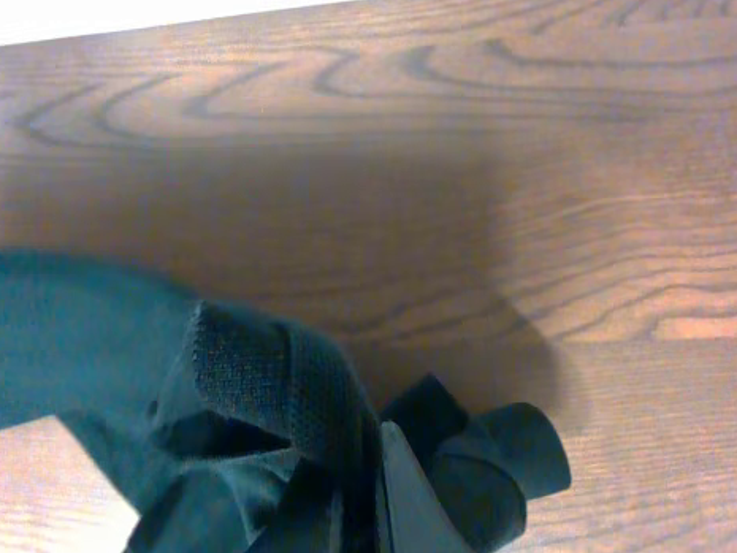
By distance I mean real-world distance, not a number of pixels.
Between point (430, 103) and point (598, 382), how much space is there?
0.945 ft

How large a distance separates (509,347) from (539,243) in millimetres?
94

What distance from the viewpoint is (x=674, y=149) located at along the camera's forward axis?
44.9cm

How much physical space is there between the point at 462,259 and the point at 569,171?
0.402 ft

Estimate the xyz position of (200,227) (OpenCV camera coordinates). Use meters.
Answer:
(-0.163, -0.048, 0.495)

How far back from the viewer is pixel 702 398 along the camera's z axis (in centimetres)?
40.9

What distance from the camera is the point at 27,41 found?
0.567 m

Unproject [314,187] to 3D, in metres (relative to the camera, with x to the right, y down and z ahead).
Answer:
(-0.051, -0.084, 0.487)

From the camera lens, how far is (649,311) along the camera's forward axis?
0.426 metres

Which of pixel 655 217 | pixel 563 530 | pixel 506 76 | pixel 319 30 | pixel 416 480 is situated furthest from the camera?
pixel 319 30

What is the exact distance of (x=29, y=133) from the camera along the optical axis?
0.544m

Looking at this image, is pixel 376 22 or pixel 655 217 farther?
pixel 376 22

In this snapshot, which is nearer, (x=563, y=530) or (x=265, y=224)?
(x=563, y=530)

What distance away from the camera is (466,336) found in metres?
0.442

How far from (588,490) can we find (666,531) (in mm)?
61

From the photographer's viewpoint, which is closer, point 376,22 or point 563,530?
point 563,530

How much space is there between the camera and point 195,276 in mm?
486

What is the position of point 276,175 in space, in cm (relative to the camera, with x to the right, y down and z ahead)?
(-8.9, -9.8, 49.5)

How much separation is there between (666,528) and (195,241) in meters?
0.465

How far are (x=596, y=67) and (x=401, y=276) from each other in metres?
0.262

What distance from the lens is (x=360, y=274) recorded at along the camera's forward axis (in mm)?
465

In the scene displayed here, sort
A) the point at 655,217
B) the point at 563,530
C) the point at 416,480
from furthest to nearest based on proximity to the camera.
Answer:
the point at 655,217 → the point at 563,530 → the point at 416,480

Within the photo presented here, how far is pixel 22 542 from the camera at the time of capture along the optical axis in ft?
1.507
